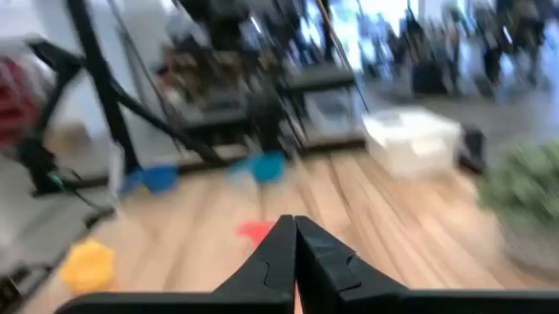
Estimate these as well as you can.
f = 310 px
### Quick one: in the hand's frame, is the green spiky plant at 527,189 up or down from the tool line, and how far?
down 2.5 inches

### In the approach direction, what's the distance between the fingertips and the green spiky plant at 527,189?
~7.1 inches

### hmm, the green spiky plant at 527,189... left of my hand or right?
right

